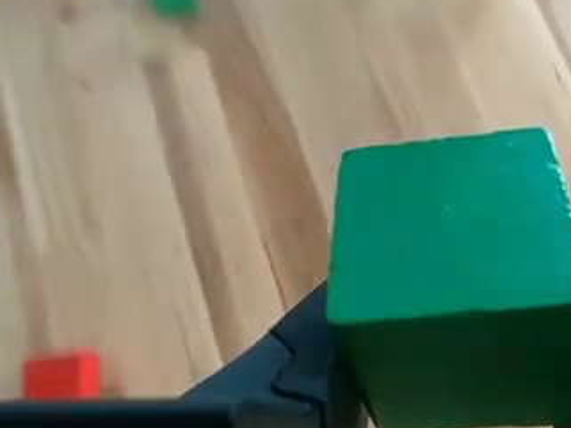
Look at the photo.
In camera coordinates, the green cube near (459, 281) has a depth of 0.06 m.
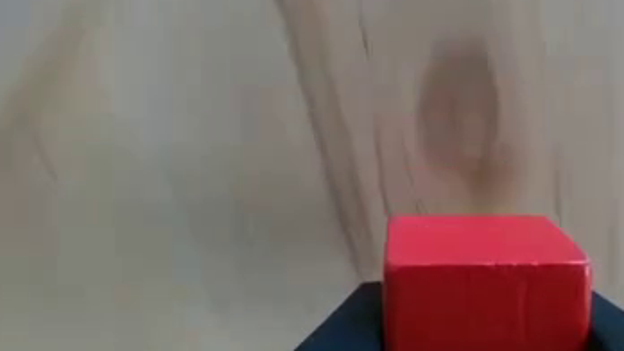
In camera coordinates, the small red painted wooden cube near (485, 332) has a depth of 0.08 m.
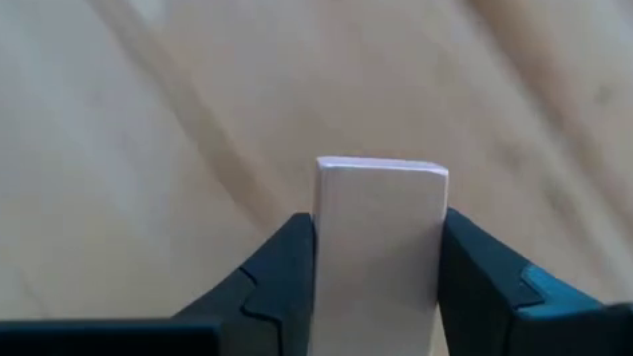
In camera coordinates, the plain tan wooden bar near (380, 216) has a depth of 0.09 m.
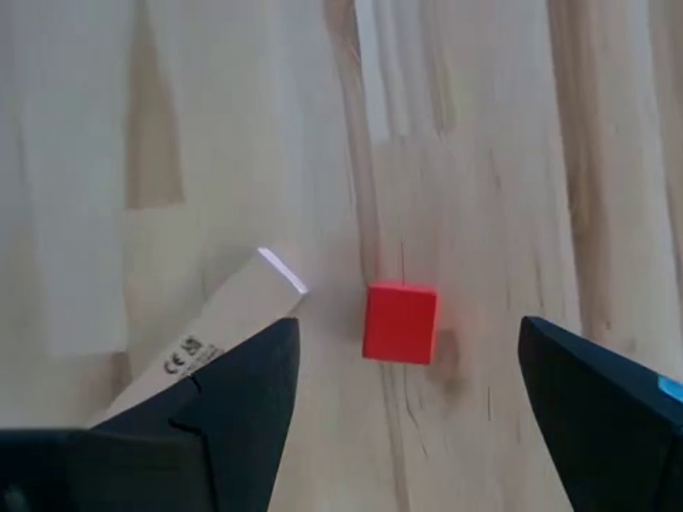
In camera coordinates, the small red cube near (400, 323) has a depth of 0.19 m.
